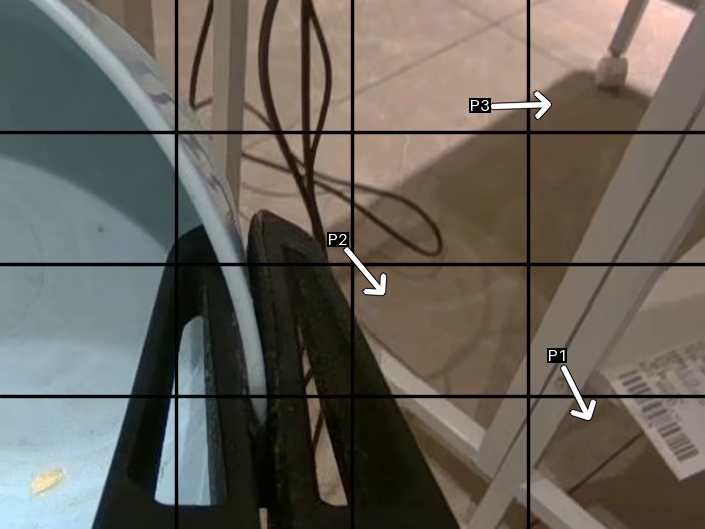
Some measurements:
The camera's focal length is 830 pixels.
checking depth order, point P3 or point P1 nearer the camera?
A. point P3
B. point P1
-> B
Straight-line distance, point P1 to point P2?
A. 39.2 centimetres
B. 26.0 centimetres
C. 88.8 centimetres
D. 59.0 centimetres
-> B
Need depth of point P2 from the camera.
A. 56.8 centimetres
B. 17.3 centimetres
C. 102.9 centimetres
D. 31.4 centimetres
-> C
